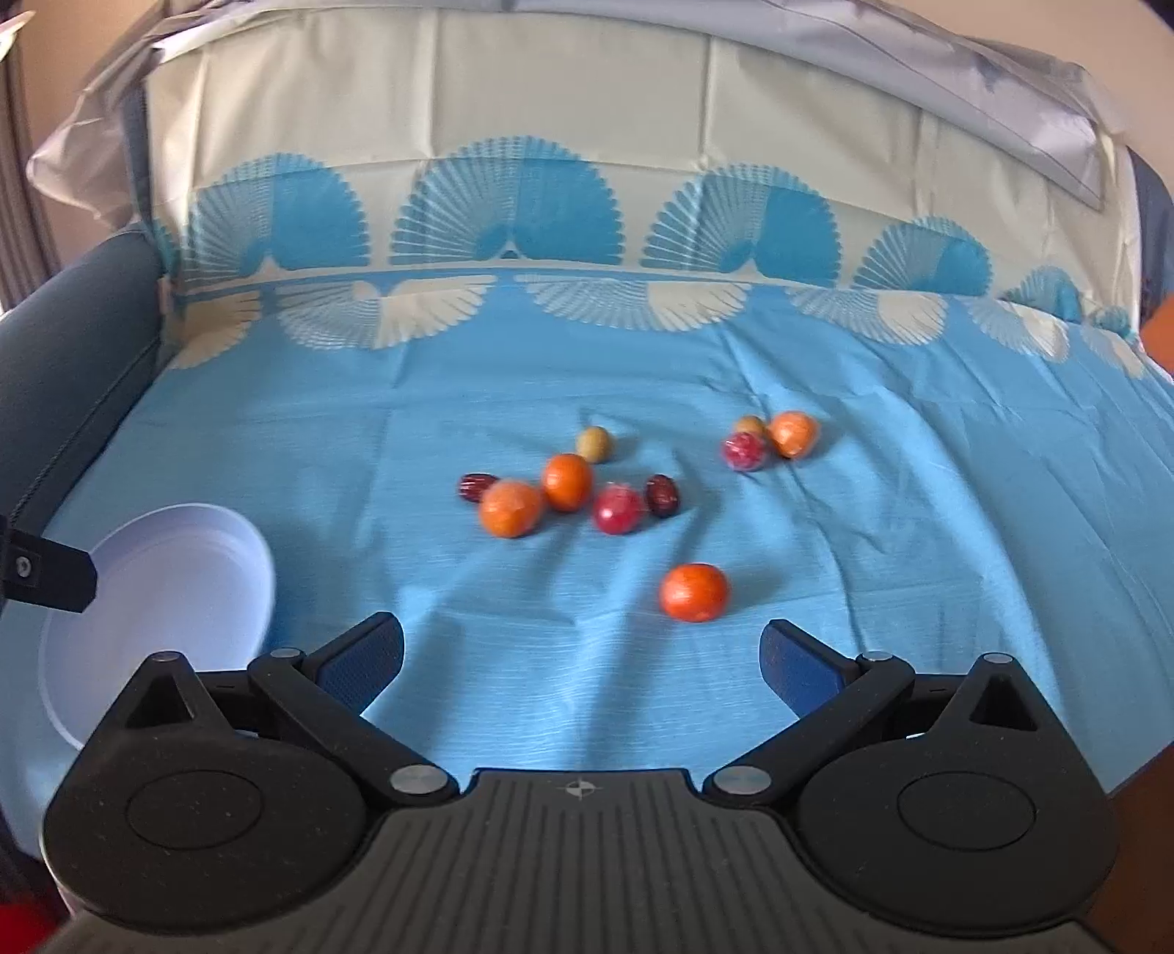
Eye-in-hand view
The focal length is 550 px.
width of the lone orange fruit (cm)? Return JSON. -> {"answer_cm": 3.8}
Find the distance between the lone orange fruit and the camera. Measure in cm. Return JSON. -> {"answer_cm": 27.9}
